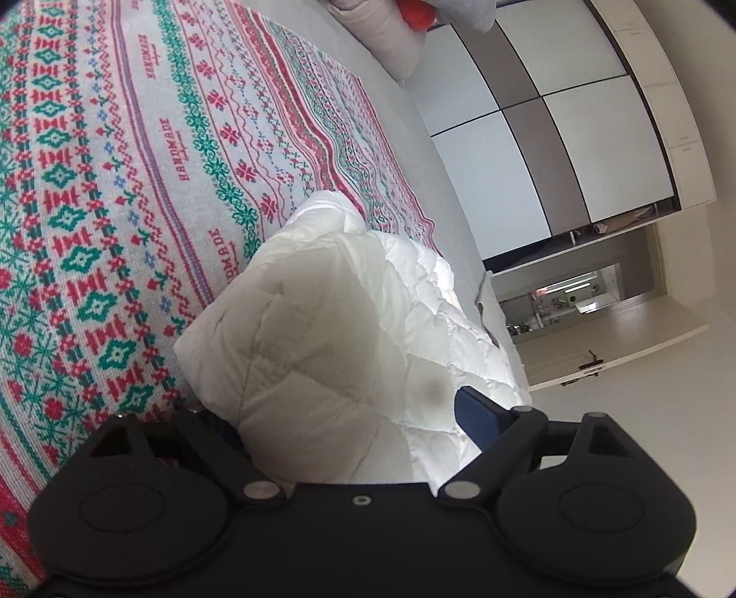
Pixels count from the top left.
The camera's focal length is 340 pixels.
Prompt: How far from the camera would you say point (159, 267) is?
Response: 12.1 centimeters

Prompt: How far from the camera would you say point (458, 75) is?
Response: 174.0 centimeters

Prompt: How far from the camera would you say point (170, 366) is?
Response: 11.5 centimeters

Prompt: How far from the camera would you say point (327, 378) is?
Response: 11.3 centimeters

Prompt: How far from the camera would you say point (145, 381) is?
Response: 10.4 centimeters

